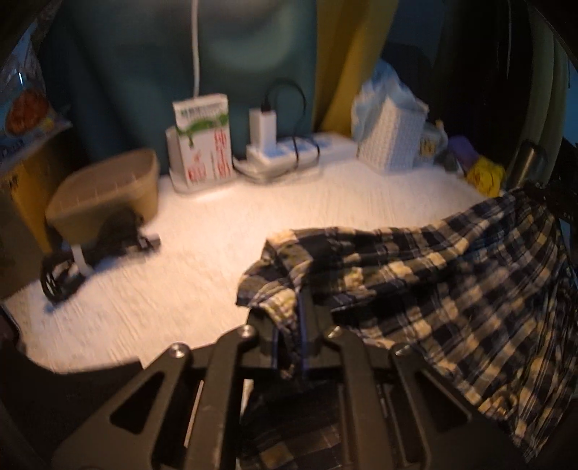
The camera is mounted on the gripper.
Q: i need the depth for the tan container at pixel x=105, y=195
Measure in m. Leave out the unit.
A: 0.176
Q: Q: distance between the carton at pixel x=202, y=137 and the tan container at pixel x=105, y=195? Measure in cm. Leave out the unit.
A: 13.6
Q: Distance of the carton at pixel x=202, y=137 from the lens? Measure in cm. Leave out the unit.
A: 24.0
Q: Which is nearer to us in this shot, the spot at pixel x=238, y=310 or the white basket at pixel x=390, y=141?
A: spot at pixel x=238, y=310
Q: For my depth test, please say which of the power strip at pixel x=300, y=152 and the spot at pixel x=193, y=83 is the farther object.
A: power strip at pixel x=300, y=152
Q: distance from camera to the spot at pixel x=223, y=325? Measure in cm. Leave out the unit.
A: 15.5
